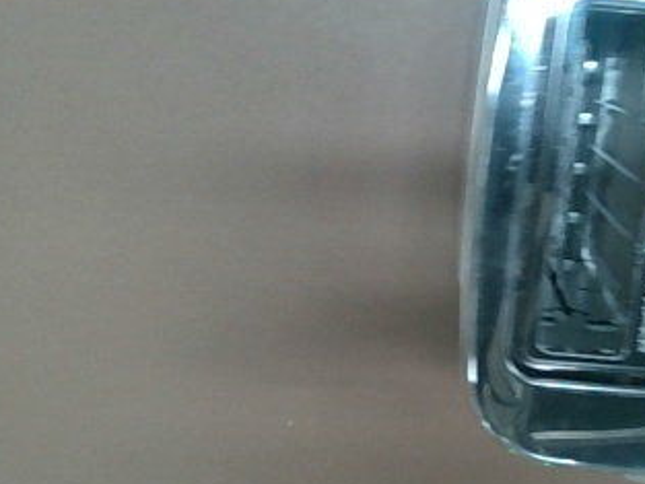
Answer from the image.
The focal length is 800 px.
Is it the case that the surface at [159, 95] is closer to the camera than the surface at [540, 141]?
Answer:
no
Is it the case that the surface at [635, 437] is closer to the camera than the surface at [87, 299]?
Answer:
yes
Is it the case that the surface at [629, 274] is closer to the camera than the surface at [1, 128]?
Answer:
yes
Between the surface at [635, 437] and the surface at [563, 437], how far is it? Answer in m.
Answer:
about 0.031 metres
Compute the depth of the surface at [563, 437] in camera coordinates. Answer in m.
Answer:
about 0.327 metres
